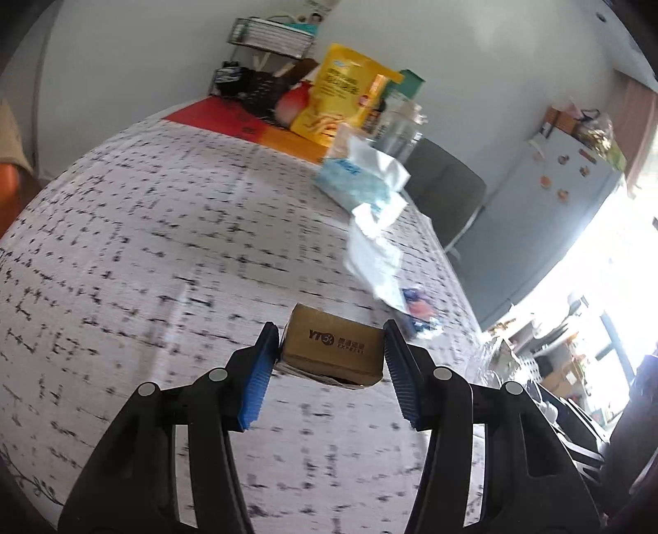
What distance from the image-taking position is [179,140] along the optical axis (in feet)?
1.12

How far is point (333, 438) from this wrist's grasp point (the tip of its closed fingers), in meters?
0.10

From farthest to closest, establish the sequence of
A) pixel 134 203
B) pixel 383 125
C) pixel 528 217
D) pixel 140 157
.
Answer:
pixel 528 217, pixel 383 125, pixel 140 157, pixel 134 203

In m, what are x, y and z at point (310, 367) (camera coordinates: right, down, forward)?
(-0.008, 0.044, 0.100)

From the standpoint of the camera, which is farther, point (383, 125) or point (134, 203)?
point (383, 125)

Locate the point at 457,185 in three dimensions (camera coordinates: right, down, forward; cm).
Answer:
(46.7, -28.3, 80.1)

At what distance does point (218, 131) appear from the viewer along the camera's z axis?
0.43 meters

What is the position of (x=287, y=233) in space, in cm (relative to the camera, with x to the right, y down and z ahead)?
(-4.8, -3.5, 29.7)

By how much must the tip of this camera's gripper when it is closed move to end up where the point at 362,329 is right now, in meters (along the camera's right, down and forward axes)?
(0.016, -0.005, -0.020)

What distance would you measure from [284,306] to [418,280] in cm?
22.1

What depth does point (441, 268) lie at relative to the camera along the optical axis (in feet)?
1.42

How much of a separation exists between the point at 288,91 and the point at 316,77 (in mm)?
93

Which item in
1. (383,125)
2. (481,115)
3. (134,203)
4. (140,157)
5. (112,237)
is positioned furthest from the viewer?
(481,115)

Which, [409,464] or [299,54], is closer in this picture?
[409,464]

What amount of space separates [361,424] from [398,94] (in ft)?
3.11

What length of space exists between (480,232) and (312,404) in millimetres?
1326

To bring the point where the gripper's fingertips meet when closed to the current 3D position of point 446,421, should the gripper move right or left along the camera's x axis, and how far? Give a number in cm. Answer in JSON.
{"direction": "right", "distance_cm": 3.2}

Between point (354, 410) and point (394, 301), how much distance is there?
11.9cm

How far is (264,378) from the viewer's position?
0.09 m

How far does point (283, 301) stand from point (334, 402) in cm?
10.0

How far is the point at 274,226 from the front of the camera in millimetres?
297

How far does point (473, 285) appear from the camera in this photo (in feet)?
3.80

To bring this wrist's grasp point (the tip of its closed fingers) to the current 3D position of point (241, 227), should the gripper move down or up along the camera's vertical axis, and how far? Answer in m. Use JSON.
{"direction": "up", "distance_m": 0.075}

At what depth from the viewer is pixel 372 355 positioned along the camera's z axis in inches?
4.12

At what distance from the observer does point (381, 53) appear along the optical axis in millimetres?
665

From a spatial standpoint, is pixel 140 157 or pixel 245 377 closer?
pixel 245 377

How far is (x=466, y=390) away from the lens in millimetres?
63
